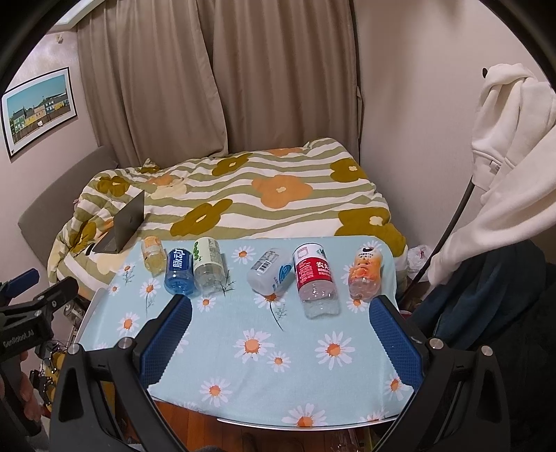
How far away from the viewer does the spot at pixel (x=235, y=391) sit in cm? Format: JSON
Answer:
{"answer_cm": 26.1}
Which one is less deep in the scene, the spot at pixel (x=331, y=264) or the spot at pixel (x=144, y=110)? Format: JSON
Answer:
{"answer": "spot at pixel (x=331, y=264)"}
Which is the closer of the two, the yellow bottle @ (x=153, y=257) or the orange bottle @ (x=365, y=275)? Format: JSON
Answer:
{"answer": "orange bottle"}
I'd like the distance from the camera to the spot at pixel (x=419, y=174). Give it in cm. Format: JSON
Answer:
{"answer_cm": 73.1}
